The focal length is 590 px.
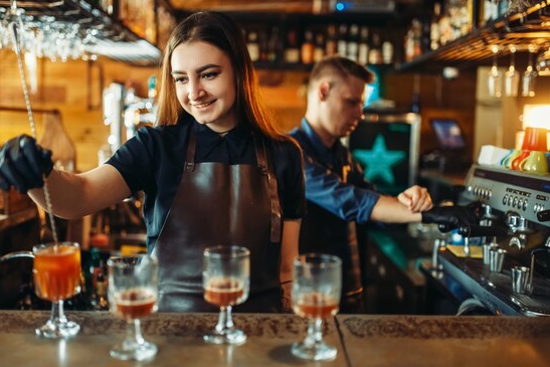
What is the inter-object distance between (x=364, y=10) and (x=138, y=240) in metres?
2.89

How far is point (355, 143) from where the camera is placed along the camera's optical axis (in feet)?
17.3

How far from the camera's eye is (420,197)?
2.18 m

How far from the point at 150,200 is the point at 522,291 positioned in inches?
46.2

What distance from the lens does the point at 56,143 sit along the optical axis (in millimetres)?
3447

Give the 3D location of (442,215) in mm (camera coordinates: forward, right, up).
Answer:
(2113, 593, -113)

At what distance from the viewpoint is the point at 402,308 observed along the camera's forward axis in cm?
346

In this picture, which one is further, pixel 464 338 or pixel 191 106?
pixel 191 106

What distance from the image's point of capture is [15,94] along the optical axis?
547 centimetres

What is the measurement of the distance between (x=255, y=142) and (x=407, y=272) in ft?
5.53

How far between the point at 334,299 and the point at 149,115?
3.85 m

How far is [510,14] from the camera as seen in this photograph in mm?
2538

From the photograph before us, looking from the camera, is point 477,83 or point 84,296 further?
point 477,83

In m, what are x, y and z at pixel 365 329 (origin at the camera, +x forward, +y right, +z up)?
(1.27, 0.19, -0.31)

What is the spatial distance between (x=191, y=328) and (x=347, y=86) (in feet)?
5.63

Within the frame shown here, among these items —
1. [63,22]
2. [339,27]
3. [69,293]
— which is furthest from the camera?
[339,27]

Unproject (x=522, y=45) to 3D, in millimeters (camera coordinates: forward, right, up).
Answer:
(3277, 1355, 755)

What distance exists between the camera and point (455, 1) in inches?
159

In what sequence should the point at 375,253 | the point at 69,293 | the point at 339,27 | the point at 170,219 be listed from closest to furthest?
the point at 69,293 → the point at 170,219 → the point at 375,253 → the point at 339,27

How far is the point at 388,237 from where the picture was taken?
4308 millimetres

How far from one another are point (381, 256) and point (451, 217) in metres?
2.07

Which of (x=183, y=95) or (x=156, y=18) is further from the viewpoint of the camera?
(x=156, y=18)

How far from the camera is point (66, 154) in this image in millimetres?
3442
